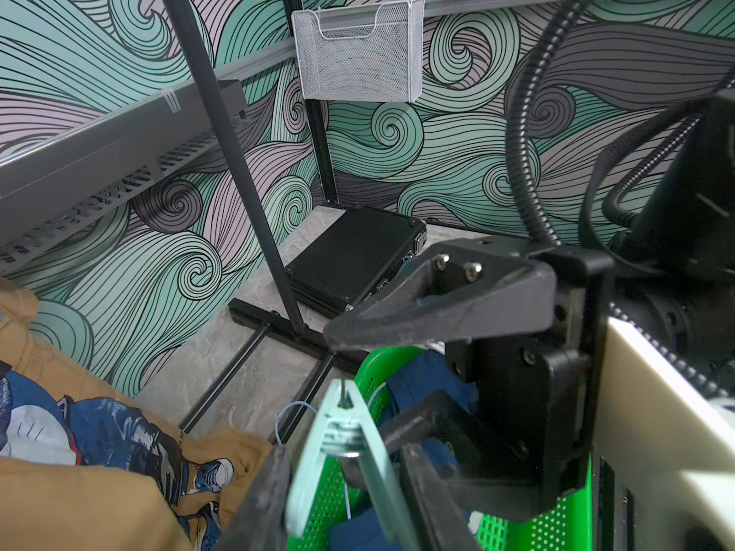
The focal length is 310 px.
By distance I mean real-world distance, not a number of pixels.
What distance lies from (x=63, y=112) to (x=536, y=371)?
619 millimetres

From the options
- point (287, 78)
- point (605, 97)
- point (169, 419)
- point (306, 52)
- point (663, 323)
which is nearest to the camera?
point (663, 323)

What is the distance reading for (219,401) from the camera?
20.76 inches

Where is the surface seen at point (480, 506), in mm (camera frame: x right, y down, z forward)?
(48, 93, 136)

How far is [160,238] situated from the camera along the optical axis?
56.4 cm

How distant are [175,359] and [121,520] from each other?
21.44 inches

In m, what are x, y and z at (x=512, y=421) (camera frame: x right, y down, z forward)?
(0.066, 0.063, 0.148)

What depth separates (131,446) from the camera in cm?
33.3

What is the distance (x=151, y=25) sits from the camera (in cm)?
47.4

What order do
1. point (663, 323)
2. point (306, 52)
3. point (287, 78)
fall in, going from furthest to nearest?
point (287, 78)
point (306, 52)
point (663, 323)

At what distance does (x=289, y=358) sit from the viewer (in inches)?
22.67

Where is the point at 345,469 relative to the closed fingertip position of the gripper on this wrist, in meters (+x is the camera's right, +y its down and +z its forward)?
(-0.003, 0.030, 0.044)

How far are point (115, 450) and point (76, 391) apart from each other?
72 millimetres

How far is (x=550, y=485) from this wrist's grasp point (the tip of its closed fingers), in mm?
102

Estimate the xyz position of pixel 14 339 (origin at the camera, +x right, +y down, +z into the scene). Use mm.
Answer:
(-325, 55, 256)

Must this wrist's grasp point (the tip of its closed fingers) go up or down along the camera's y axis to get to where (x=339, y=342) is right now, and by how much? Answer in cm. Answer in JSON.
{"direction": "up", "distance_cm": 2.8}

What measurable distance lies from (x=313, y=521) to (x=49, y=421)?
0.901 ft

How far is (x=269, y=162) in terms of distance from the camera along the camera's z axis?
0.757 m

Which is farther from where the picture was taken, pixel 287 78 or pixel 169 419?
pixel 287 78

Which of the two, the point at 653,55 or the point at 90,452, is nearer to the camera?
the point at 90,452

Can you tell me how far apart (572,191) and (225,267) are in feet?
2.577

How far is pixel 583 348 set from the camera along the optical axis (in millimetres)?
128

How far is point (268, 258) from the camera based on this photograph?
0.448m

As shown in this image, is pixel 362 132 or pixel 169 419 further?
pixel 362 132

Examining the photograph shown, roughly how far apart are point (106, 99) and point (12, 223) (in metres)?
0.265

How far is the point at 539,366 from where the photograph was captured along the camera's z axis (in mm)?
128

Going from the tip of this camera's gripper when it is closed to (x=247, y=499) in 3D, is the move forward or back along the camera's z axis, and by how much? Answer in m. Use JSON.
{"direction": "back", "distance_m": 0.026}
